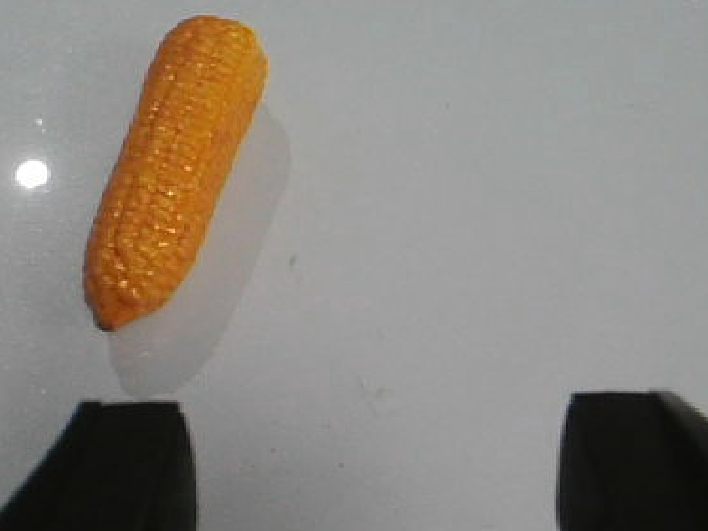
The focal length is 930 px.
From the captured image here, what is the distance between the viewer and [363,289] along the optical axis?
37.3 centimetres

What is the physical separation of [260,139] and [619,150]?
15.9cm

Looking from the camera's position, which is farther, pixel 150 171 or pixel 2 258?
pixel 2 258

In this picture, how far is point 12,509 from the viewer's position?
9.2 cm

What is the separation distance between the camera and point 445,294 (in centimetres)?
37.6

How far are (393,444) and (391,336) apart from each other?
4.2 cm

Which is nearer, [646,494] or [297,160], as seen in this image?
[646,494]

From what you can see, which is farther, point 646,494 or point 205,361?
point 205,361

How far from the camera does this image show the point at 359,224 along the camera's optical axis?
0.385 meters

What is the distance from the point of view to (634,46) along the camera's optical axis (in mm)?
442

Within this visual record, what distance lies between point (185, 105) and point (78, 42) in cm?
9.5

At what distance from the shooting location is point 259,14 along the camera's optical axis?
428mm

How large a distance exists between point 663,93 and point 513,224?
0.347ft

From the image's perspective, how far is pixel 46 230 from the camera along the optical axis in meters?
0.370

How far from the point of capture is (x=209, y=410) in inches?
13.61

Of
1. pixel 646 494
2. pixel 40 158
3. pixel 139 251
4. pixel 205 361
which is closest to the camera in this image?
pixel 646 494

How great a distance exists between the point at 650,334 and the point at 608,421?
28.6 cm

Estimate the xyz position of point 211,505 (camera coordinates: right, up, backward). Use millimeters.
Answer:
(-50, -83, -332)

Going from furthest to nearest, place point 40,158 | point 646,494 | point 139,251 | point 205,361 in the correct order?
point 40,158 > point 205,361 > point 139,251 > point 646,494

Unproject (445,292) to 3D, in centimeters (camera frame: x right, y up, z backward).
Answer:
(3.7, -1.1, -37.6)

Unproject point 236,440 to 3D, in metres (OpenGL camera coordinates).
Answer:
(-0.043, -0.063, -0.342)

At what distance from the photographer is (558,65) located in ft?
1.421

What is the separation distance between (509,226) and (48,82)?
20.7 centimetres
